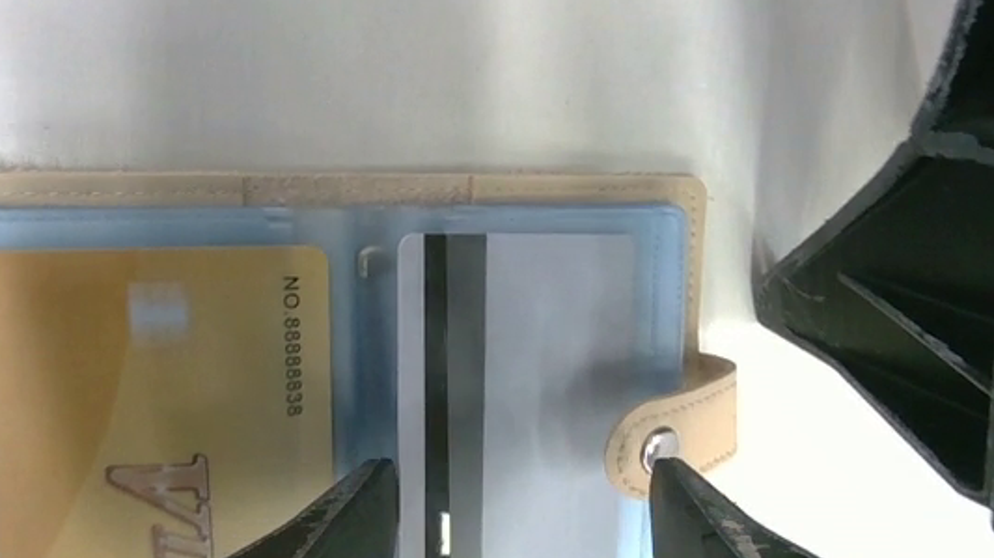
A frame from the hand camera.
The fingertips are 2.3 centimetres off the tabletop.
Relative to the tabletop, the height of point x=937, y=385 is 5.5 centimetres.
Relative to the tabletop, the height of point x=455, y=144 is 0.0 centimetres.
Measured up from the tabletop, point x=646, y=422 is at 1.9 centimetres.
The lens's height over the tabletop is 14.8 centimetres.
